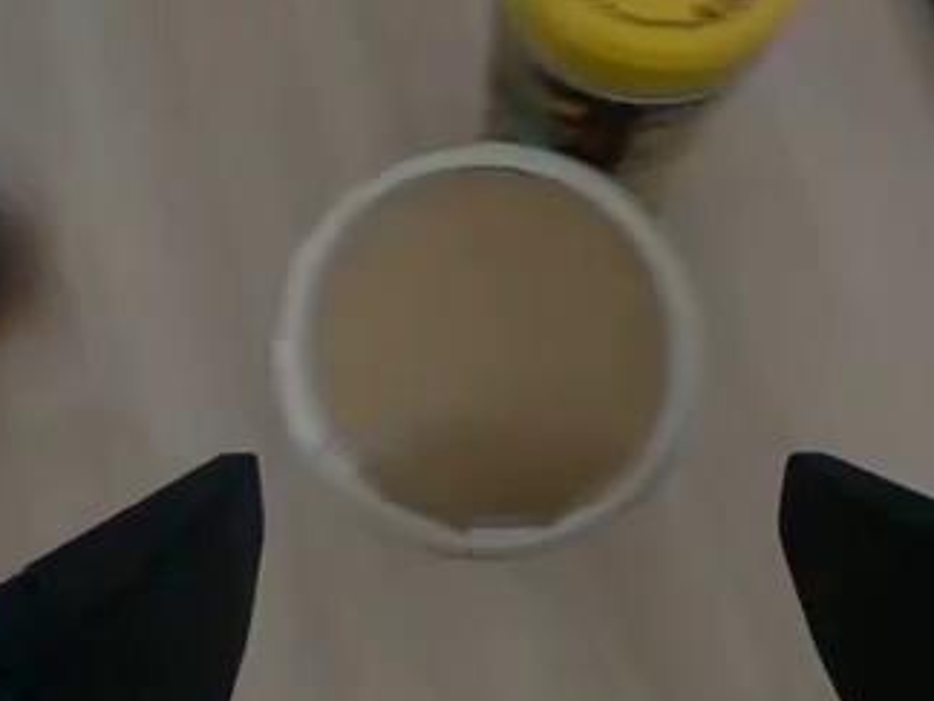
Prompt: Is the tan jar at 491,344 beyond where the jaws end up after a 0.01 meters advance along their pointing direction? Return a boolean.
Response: True

